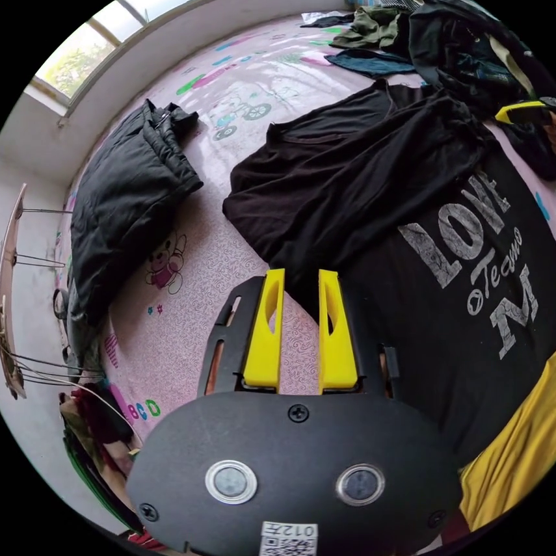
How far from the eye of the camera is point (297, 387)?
22.4 centimetres

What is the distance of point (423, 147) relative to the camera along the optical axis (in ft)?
0.61

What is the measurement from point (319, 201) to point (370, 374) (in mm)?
226

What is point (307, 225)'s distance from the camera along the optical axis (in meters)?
0.23

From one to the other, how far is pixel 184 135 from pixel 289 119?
0.28m

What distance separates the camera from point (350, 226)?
0.722 ft

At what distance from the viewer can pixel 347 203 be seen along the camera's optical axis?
225 mm

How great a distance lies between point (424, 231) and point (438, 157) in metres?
0.15

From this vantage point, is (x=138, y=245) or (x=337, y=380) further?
(x=138, y=245)

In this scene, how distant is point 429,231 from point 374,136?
17.2cm

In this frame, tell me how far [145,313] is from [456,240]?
55.3 cm

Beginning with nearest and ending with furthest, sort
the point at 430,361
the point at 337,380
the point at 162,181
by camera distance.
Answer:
1. the point at 337,380
2. the point at 430,361
3. the point at 162,181

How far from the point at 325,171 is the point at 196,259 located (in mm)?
245

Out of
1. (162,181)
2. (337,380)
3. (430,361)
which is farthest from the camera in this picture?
(162,181)

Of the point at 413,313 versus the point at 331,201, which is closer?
the point at 413,313

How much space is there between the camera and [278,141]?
26.7 cm

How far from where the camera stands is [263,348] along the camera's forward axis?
0.244 ft

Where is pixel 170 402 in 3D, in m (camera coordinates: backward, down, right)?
(-0.287, 0.253, -0.226)

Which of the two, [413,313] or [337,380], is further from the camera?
[413,313]

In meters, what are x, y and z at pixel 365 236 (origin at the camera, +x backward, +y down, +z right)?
(-0.215, -0.054, 0.112)

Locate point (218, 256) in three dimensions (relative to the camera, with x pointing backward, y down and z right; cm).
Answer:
(-27.6, -3.3, -9.2)

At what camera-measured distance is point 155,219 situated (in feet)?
0.80

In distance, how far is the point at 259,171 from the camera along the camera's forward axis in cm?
25.9
